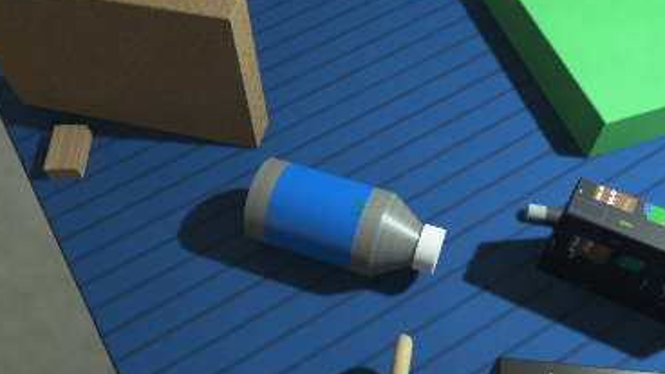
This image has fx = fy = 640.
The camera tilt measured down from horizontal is 56 deg.
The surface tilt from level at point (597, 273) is 90 deg.
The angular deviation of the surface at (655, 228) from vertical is 90 deg.
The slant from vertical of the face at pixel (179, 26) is 0 deg.
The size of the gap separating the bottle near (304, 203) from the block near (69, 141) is 6 inches.
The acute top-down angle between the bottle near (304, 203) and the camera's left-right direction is 21 deg.
